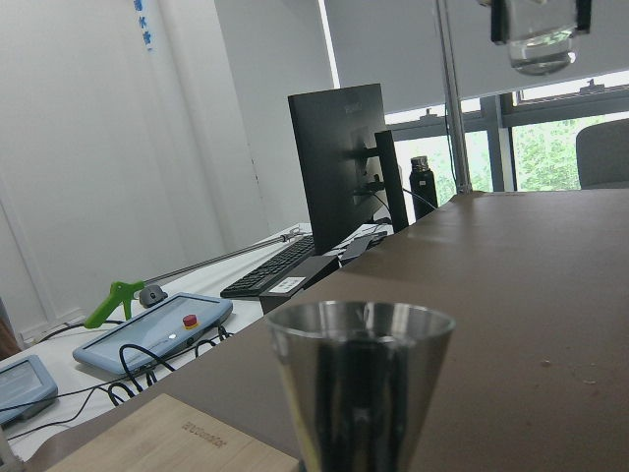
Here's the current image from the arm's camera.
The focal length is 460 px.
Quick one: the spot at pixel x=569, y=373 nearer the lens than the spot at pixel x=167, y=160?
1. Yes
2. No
1. Yes

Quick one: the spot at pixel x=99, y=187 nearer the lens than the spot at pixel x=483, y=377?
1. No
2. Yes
1. No

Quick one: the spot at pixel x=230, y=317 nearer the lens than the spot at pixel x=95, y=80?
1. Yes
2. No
1. Yes

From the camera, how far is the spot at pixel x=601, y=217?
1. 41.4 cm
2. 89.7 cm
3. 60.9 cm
2. 89.7 cm

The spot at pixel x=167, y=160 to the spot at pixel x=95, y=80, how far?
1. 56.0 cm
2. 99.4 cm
1. 56.0 cm

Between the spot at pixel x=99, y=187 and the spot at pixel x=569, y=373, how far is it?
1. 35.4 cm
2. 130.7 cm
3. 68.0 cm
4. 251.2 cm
4. 251.2 cm

